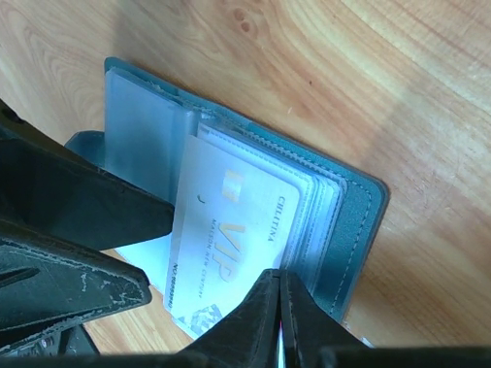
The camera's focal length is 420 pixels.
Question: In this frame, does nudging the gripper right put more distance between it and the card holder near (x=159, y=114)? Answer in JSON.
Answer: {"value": true}

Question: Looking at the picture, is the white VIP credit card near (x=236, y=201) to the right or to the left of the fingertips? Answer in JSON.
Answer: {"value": "left"}

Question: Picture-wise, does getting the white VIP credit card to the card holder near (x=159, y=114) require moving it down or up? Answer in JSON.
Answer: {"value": "up"}

